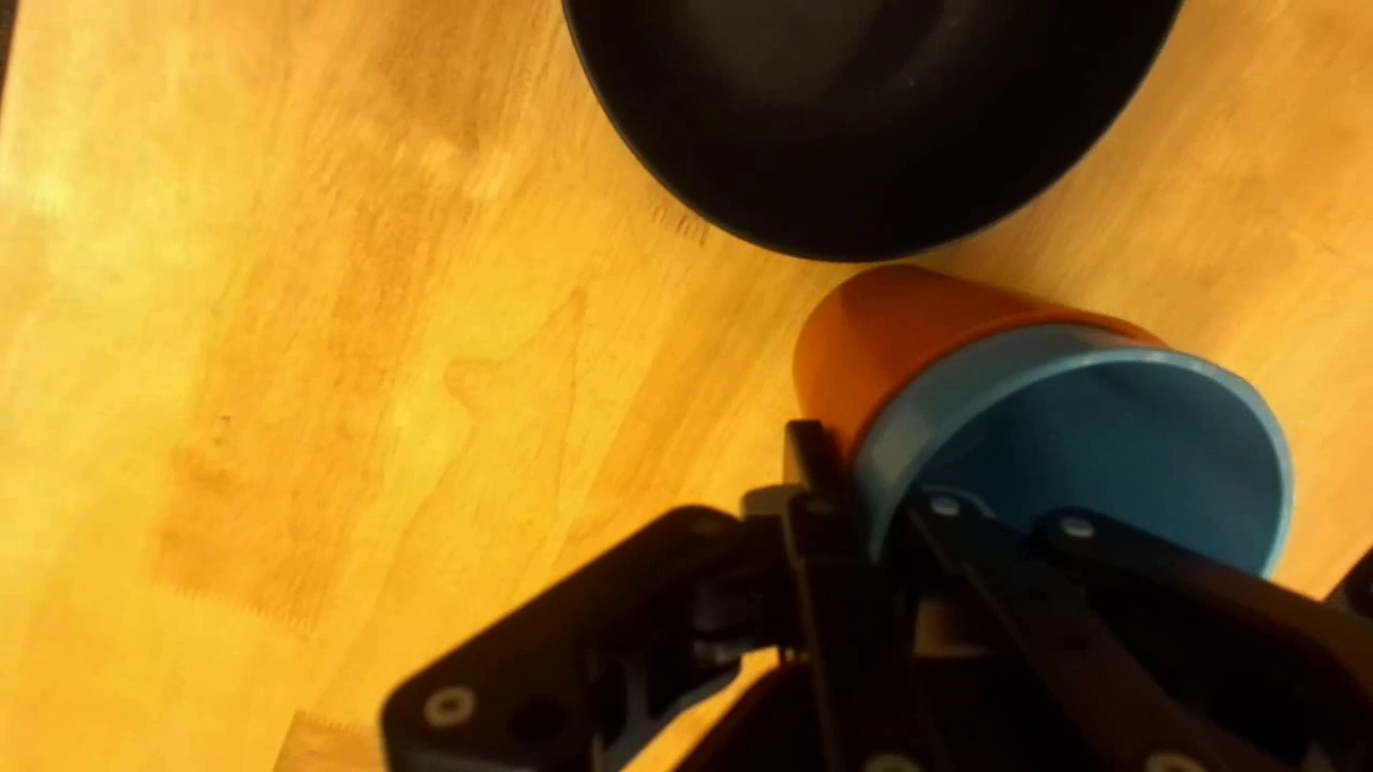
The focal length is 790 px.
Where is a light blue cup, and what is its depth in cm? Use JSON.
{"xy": [1065, 416], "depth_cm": 19.1}
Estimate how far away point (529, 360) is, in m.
0.30
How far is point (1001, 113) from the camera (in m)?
0.26
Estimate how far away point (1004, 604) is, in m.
0.10
